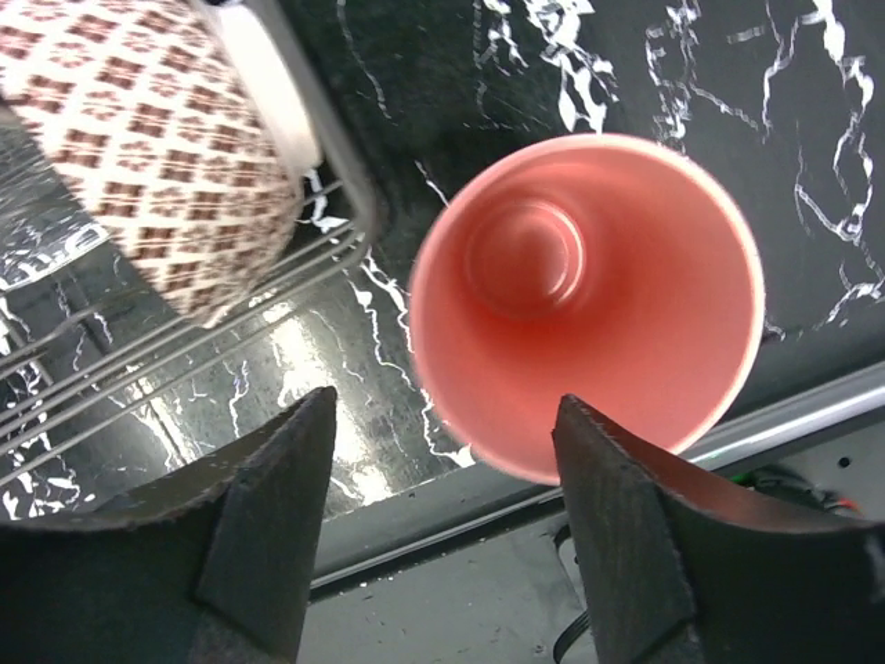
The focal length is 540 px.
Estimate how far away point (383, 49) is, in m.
0.234
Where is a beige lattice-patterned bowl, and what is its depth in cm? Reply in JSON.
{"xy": [152, 152], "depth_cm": 13.0}
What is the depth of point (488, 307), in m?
0.249
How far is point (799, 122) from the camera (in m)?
0.238
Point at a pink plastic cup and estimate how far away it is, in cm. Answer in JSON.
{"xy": [588, 298], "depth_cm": 23.5}
